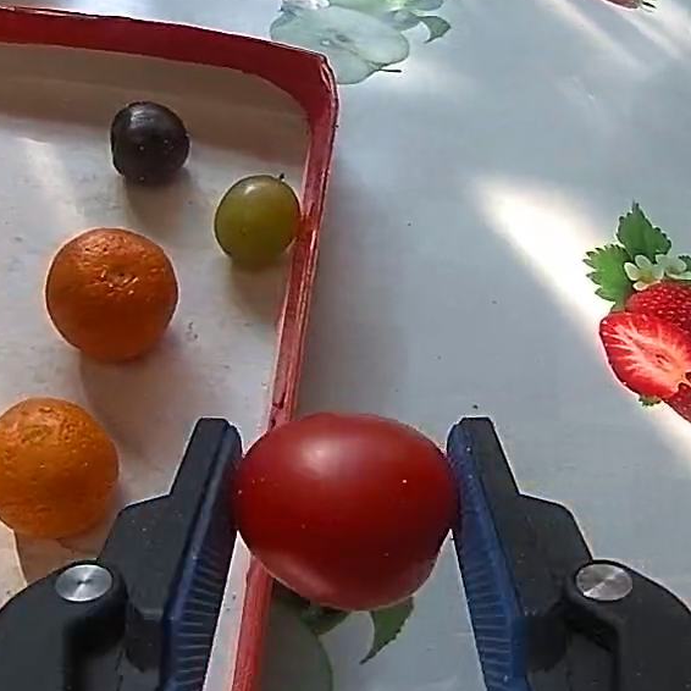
Question: Grasp planning: width of the red tomato near (348, 504)? Report lengths in centimeters.
Answer: 3.3 centimetres

Question: The red tomato near (348, 504) or the green grape near (259, 213): which one is farther away from the camera?
Answer: The green grape

